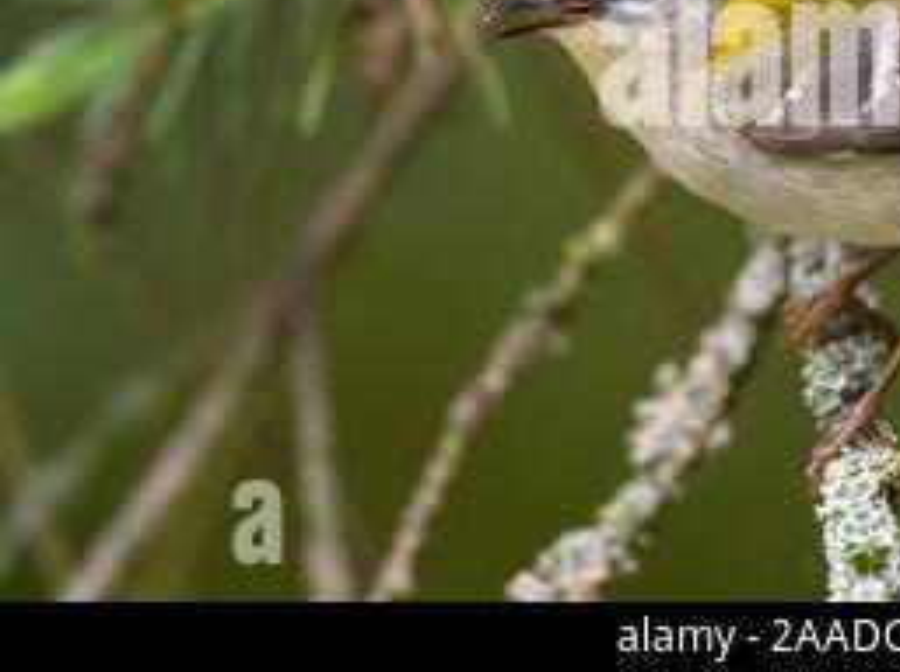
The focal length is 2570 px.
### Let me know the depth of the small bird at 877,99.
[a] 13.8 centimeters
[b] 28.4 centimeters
[b]

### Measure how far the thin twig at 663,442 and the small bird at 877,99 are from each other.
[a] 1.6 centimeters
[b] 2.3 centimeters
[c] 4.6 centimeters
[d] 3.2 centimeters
[c]

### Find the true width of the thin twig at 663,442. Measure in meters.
0.008 meters.

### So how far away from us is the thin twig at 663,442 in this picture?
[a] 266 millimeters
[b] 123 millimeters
[a]

